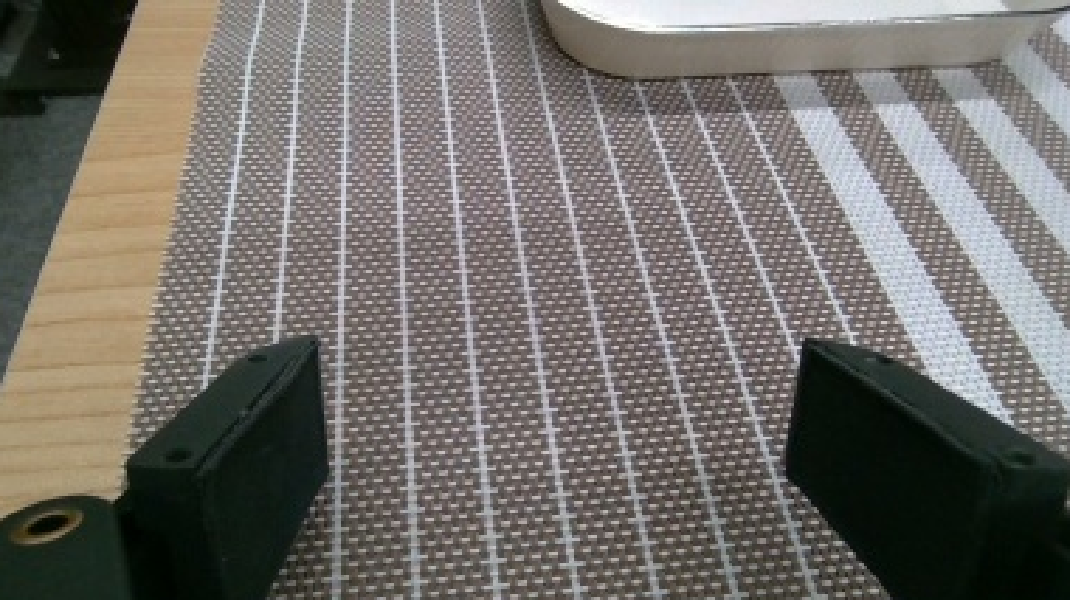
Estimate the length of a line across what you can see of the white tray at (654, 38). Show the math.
Actual size: about 12.2 cm
Edges: (558, 39), (1023, 39)
Apparent size = 1023 - 558 = 465 px
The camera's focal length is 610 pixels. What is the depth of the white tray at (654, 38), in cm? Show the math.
Depth = focal length * actual size / apparent size = 610 * 12.2 / 465 = 16.0 cm
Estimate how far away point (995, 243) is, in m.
0.14
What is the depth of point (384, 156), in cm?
14.7
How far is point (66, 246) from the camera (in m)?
0.13
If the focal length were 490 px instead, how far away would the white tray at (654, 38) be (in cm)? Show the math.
Depth = focal length * actual size / apparent size = 490 * 12.2 / 465 = 12.9 cm
